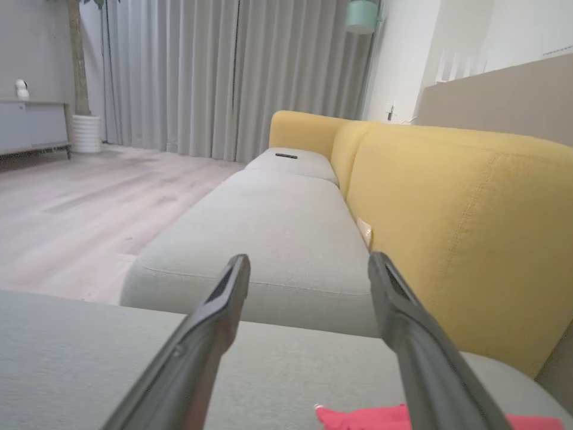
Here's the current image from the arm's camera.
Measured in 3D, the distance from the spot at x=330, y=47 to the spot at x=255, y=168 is 8 feet.
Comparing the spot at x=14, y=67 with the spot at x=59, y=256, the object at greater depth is the spot at x=14, y=67.
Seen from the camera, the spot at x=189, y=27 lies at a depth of 11 feet.
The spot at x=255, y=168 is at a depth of 5 feet.
